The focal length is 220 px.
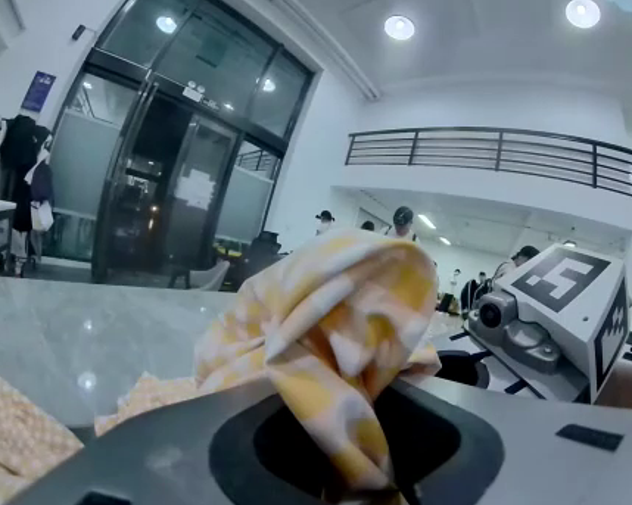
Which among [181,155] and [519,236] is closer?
[181,155]

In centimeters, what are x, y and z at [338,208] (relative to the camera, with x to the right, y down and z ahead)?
(47.3, -97.2, 480.5)

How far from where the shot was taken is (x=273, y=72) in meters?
3.431

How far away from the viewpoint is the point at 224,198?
3.466 m

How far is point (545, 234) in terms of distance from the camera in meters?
2.829

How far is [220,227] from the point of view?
11.700 feet

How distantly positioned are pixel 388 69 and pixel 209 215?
169.12 inches

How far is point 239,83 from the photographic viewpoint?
3122 millimetres

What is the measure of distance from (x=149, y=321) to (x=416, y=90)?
17.133 feet

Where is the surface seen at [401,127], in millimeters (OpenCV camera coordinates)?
(1569, -2417, 3732)

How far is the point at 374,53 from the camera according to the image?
3278 mm

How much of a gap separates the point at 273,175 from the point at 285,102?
4.707 feet

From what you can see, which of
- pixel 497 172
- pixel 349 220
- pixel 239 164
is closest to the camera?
pixel 497 172

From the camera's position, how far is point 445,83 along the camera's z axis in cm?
320.9

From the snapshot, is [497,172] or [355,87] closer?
[497,172]

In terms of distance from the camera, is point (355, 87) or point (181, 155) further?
point (355, 87)

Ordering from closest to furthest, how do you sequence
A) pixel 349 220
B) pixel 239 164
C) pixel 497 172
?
pixel 497 172 → pixel 239 164 → pixel 349 220

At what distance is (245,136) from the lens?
11.340 feet

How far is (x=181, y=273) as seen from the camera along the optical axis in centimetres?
160.4

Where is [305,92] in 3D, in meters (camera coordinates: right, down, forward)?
(-0.278, -3.169, 3.895)

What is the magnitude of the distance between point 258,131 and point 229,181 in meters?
0.985

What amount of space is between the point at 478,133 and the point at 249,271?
13.291ft

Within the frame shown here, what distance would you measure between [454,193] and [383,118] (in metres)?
2.281
